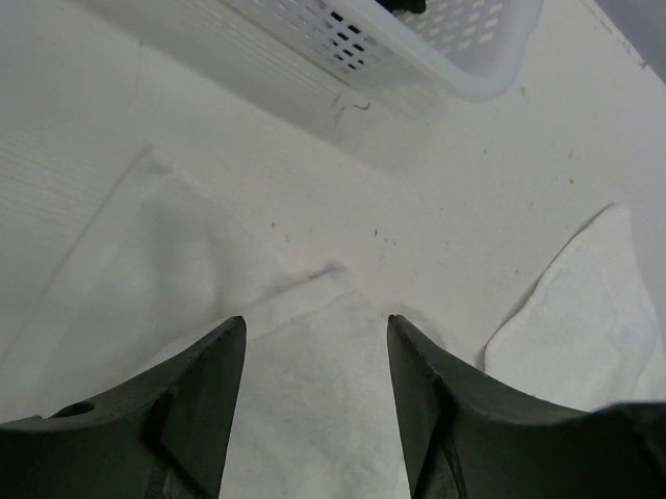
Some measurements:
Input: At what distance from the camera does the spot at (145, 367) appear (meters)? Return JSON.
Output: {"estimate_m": 0.218}
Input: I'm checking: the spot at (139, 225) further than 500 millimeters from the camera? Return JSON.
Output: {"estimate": false}
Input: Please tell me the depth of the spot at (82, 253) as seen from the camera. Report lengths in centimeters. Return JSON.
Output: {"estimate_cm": 20.5}
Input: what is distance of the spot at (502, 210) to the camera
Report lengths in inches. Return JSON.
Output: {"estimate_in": 14.1}
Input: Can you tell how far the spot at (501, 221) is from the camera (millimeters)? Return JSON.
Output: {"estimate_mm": 358}
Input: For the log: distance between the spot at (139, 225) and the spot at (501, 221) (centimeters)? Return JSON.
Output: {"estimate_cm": 28.7}
